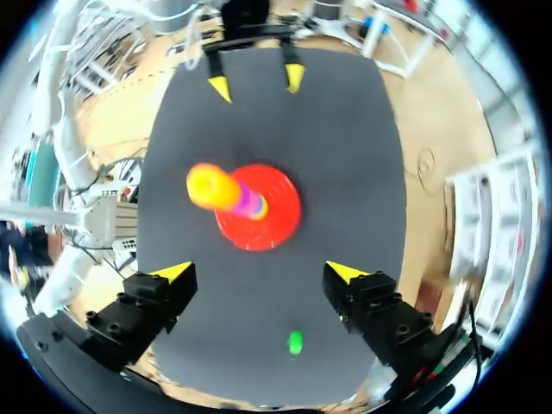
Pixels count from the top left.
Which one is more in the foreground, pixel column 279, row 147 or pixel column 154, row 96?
pixel column 279, row 147
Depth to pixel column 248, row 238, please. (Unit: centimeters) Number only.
34.5
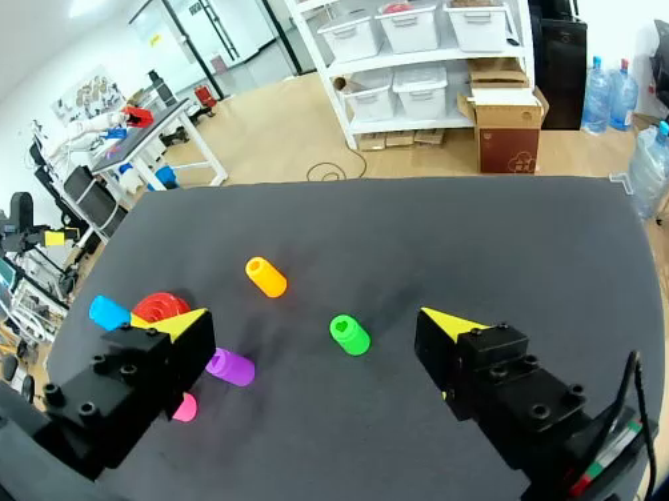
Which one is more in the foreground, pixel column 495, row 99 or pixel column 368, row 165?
pixel column 495, row 99
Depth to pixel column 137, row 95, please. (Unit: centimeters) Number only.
304.0
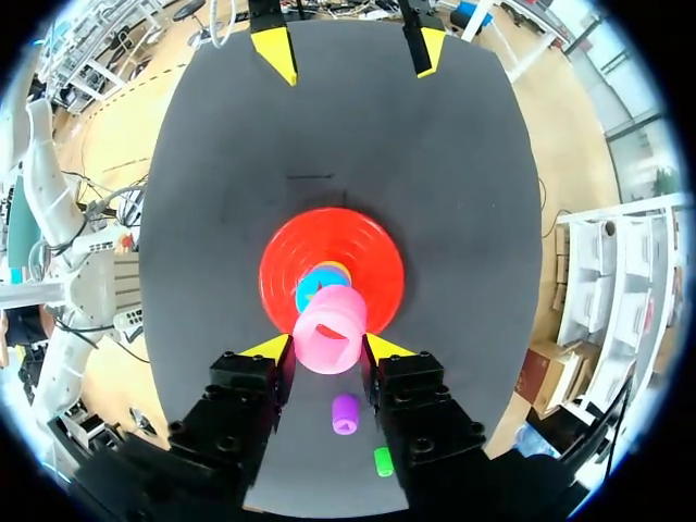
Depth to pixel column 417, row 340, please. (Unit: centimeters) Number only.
27.6
